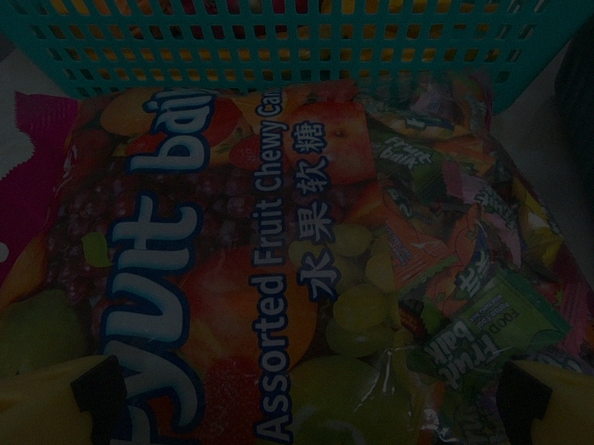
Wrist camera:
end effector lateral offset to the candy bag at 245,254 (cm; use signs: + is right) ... -2.0
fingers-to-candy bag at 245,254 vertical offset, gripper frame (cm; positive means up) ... 1.5
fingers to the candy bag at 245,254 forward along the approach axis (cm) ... 3.5
